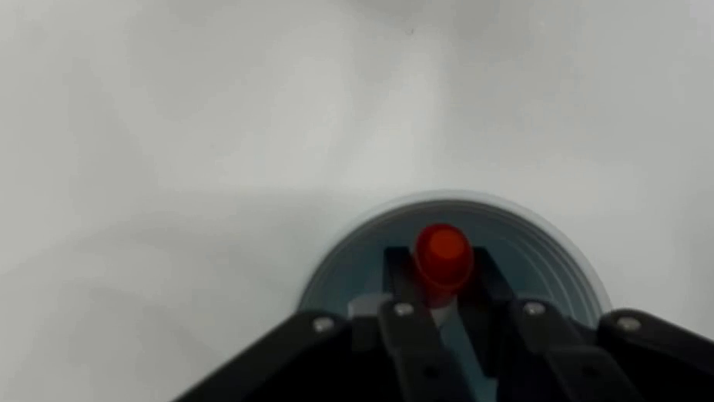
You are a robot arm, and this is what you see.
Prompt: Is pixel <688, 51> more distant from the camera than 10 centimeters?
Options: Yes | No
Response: Yes

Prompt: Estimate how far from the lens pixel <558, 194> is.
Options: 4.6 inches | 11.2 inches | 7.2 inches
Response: 11.2 inches

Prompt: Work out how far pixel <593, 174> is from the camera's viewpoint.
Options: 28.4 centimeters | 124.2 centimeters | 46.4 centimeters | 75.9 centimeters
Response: 28.4 centimeters

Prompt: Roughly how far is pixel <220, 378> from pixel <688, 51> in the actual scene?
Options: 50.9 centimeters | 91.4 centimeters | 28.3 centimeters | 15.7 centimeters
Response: 28.3 centimeters

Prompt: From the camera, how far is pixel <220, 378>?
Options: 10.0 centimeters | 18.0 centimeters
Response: 10.0 centimeters

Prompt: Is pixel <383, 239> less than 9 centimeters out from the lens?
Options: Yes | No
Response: No

